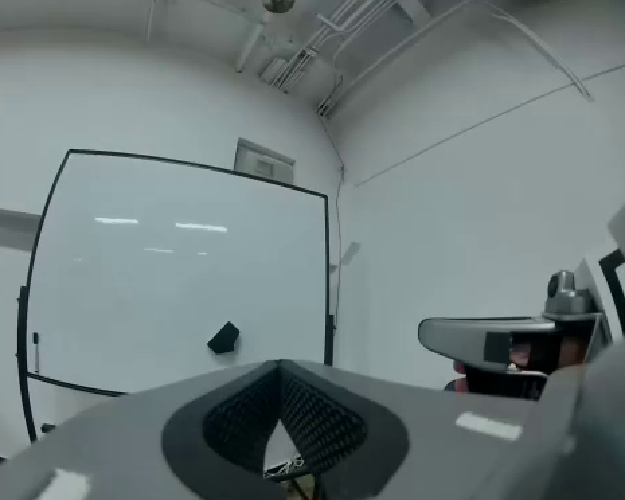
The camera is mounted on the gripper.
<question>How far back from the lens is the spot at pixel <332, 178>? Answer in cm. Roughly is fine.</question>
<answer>Seen from the camera, the spot at pixel <332, 178> lies at a depth of 175 cm.</answer>
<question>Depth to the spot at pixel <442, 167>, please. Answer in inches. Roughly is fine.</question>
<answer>The z-distance from the camera to the spot at pixel <442, 167> is 47 in.</answer>
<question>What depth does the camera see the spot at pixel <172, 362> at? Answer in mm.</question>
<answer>The spot at pixel <172, 362> appears at a camera distance of 505 mm.</answer>
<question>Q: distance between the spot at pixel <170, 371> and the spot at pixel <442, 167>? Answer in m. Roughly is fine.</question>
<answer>The segment joining the spot at pixel <170, 371> and the spot at pixel <442, 167> has a length of 1.77 m.</answer>
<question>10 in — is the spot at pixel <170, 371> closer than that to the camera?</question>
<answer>no</answer>
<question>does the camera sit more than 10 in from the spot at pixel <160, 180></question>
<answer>yes</answer>
